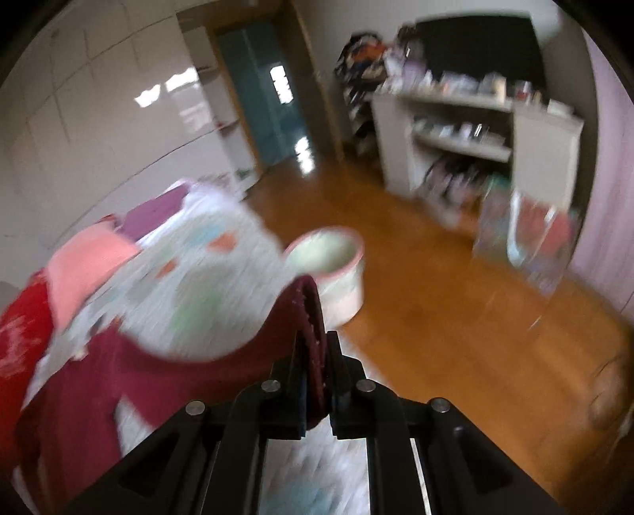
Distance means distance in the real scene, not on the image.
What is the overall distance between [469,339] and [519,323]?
22.8 cm

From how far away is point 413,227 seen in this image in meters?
1.197

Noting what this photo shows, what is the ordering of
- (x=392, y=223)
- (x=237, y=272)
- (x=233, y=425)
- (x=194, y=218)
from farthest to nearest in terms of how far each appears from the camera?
1. (x=392, y=223)
2. (x=194, y=218)
3. (x=237, y=272)
4. (x=233, y=425)

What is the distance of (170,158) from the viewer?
5.451 feet

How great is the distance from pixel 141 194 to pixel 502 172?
2544 mm

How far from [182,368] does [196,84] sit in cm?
224.8

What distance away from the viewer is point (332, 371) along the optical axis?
0.086 metres

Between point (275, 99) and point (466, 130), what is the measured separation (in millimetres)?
2550

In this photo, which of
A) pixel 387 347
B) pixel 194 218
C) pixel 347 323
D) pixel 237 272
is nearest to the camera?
pixel 237 272

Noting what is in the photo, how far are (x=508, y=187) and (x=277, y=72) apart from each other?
9.800ft

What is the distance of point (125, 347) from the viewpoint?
0.301 meters

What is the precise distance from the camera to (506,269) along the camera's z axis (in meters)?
0.809

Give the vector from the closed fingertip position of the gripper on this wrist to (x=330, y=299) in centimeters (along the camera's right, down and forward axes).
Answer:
(5.4, 4.4, 62.9)

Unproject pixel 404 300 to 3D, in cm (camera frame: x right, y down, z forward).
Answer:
(35.0, 10.4, 87.7)

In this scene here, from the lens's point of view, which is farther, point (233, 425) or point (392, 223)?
point (392, 223)

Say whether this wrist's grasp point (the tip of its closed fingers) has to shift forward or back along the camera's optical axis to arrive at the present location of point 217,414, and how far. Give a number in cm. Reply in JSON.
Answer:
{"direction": "back", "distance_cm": 6.4}

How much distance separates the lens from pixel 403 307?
856 mm

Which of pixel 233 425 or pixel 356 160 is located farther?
pixel 356 160

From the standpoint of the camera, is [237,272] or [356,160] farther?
[356,160]

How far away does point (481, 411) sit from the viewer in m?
0.491

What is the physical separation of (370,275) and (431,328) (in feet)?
1.200

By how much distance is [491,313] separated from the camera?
0.706 meters

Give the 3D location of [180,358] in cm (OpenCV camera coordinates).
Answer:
(-17.2, 11.0, 26.9)

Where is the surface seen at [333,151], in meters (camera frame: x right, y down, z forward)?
(0.222, -1.277, 2.318)

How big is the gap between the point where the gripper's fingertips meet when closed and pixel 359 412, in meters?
0.064

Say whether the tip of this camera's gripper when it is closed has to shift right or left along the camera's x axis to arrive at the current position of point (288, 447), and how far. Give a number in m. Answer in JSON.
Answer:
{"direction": "left", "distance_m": 0.022}

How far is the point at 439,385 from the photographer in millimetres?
601
